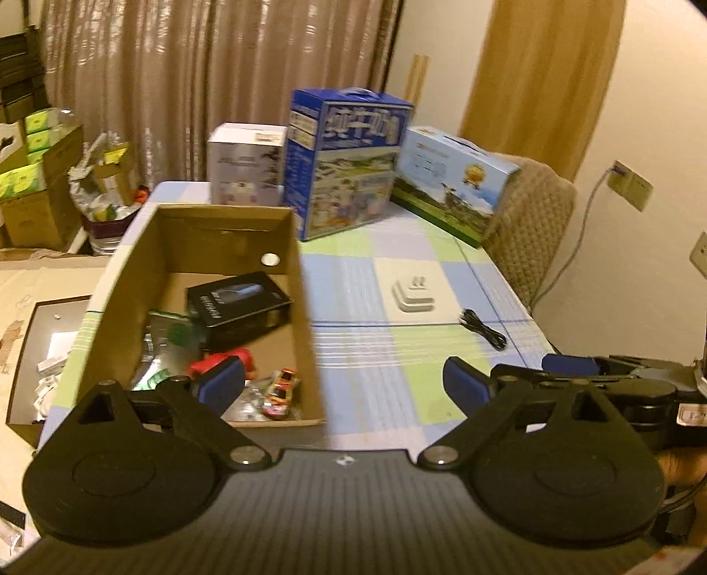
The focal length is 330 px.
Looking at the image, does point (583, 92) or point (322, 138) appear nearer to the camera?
point (322, 138)

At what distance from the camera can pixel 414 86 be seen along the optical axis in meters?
1.010

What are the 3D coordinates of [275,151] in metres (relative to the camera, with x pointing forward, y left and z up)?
(0.535, 0.123, 0.222)

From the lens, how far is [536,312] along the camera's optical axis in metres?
1.106

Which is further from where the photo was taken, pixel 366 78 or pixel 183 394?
pixel 366 78

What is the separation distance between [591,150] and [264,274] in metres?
1.070

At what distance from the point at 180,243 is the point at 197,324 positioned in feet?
0.493

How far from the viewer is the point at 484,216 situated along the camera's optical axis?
2.267 ft

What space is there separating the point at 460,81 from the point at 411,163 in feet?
0.999

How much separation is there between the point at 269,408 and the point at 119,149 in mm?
1109

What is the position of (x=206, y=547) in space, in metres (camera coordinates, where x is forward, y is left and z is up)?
(0.035, 0.021, -0.041)

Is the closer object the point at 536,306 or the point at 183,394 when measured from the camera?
the point at 183,394

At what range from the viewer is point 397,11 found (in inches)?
43.10

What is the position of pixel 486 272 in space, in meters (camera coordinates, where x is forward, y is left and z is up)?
(0.673, -0.299, 0.017)

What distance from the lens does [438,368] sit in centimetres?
45.6

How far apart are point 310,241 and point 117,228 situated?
0.800 m

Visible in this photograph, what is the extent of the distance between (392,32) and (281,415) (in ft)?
4.990

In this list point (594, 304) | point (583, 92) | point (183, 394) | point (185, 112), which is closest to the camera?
point (183, 394)

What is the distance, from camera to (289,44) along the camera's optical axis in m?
1.190

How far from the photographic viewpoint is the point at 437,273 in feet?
2.090

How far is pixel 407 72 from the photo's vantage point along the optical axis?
1070mm

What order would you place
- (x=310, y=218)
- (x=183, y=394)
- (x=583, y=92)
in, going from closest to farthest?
(x=183, y=394) → (x=310, y=218) → (x=583, y=92)

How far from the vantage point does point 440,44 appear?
0.827 metres
